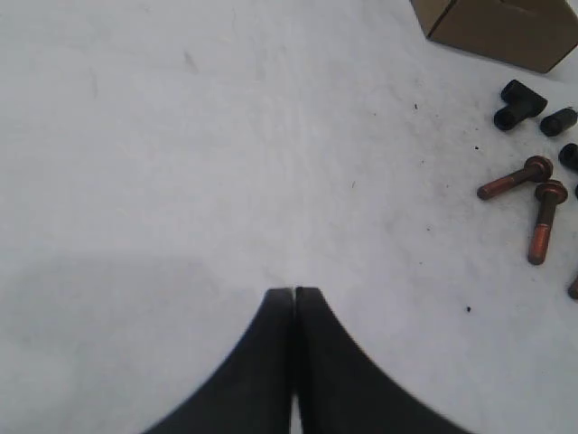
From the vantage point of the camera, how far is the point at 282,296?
0.110 m

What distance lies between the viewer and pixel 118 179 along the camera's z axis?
0.667 feet

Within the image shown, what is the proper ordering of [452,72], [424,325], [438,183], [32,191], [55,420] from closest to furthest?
[55,420] → [32,191] → [424,325] → [438,183] → [452,72]

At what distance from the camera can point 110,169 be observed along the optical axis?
0.671 ft

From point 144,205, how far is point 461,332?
0.169 metres

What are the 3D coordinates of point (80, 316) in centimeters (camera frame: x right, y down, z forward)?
(-7.8, 4.4, 16.7)

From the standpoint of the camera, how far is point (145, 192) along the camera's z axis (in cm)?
20.5

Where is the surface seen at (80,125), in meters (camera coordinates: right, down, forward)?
(-0.098, -0.034, 0.212)

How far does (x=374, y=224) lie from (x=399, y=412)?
18.6 cm

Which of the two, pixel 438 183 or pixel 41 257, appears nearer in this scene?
pixel 41 257

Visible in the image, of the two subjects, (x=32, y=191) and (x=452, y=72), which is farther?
(x=452, y=72)

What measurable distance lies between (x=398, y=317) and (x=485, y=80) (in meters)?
0.262

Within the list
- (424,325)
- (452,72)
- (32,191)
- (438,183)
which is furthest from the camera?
(452,72)

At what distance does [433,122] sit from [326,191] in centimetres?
12.5

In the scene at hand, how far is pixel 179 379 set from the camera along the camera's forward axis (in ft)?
0.552

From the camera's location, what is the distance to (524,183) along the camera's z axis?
32.7 centimetres

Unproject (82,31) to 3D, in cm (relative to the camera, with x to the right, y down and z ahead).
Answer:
(-11.2, -9.0, 24.4)

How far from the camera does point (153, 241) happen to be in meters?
0.193

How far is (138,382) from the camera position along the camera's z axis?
0.163 meters

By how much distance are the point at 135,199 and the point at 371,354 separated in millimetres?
128

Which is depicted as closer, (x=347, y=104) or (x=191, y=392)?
(x=191, y=392)

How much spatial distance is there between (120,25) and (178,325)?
0.176 m

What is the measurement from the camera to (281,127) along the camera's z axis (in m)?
0.262
